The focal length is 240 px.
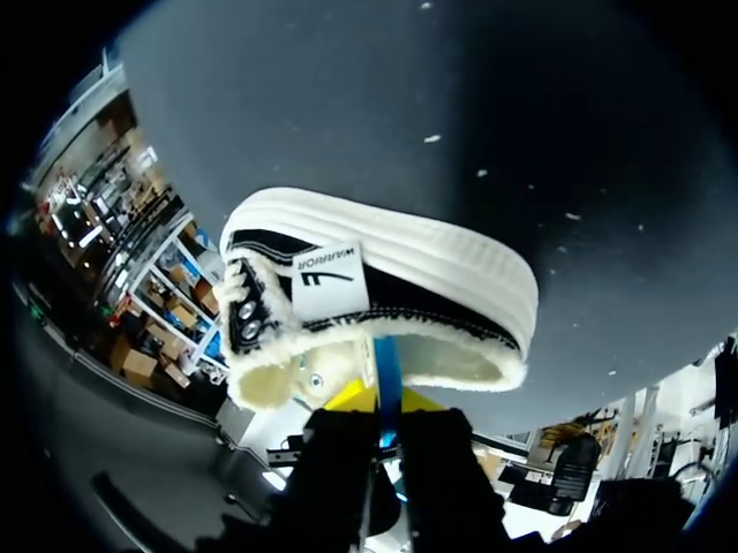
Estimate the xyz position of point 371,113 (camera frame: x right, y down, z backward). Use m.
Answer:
(-0.005, -0.073, -0.077)

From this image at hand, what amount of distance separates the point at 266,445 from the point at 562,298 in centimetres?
472.0

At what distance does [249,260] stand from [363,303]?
9.0cm

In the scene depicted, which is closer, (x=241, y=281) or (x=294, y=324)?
(x=294, y=324)

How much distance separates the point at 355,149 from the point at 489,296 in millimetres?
87

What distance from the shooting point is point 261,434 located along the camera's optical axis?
134.38 inches

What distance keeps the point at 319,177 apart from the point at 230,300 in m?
0.091

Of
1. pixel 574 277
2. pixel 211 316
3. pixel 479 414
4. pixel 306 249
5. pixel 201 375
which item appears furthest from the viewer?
pixel 201 375

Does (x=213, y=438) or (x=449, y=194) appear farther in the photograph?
(x=213, y=438)

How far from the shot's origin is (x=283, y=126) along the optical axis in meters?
0.100

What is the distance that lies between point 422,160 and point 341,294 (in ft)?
0.215

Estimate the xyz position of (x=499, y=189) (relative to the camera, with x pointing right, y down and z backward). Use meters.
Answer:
(0.044, -0.040, -0.079)

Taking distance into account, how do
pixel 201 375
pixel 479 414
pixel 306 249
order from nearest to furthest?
pixel 306 249 < pixel 479 414 < pixel 201 375

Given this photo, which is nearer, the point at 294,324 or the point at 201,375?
the point at 294,324

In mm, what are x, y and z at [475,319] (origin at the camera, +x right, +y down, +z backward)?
(35, 10, -89)

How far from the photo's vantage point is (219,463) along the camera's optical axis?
282.6 centimetres

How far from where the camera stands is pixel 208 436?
3.032m

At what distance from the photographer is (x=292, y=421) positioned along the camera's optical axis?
340.0 cm

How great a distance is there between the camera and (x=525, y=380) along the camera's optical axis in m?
0.191

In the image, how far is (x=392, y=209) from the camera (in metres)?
0.118

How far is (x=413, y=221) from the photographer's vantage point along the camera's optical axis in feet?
0.369

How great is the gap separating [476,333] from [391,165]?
79 mm

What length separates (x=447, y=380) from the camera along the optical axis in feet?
0.417
